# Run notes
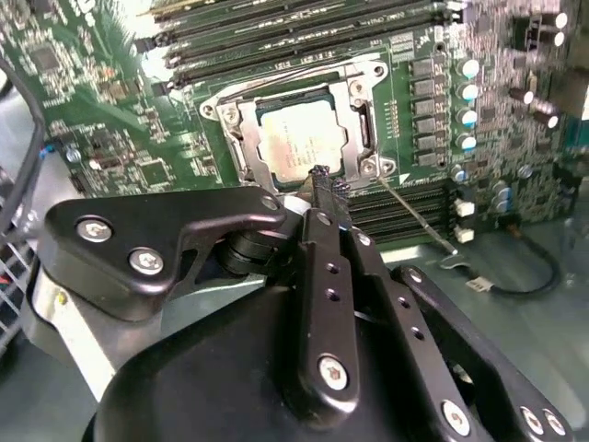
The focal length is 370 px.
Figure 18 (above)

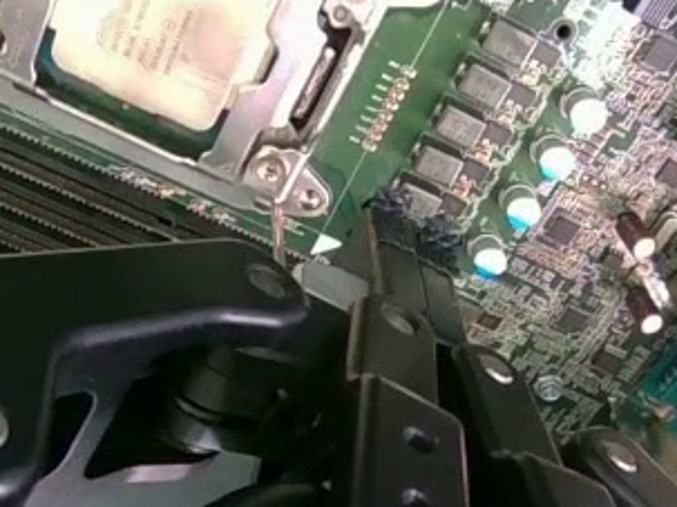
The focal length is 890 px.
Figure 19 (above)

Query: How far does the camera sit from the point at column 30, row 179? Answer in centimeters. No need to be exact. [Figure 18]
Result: 18
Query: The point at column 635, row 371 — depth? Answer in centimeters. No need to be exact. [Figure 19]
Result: 24
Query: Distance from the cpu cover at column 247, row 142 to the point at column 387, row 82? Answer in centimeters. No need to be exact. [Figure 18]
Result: 8
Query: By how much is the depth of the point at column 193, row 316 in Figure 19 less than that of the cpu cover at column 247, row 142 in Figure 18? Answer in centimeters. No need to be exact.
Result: 10
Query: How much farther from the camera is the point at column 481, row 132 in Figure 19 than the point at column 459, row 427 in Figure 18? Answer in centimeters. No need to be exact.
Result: 14
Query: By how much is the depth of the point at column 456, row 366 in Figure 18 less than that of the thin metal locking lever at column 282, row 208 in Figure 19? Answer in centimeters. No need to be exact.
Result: 12
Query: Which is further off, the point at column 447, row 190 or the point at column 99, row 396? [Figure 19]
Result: point at column 447, row 190
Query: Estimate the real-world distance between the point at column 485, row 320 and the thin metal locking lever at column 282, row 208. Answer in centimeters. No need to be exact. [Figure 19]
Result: 6
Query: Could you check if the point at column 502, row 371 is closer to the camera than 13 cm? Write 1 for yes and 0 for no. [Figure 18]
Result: 1
